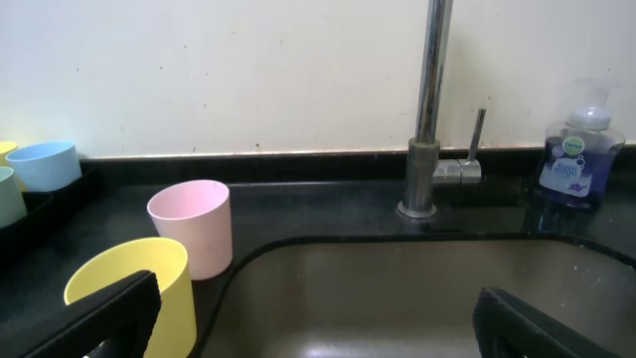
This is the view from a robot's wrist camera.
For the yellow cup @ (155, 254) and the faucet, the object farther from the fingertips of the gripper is the faucet.
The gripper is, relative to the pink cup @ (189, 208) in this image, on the right.
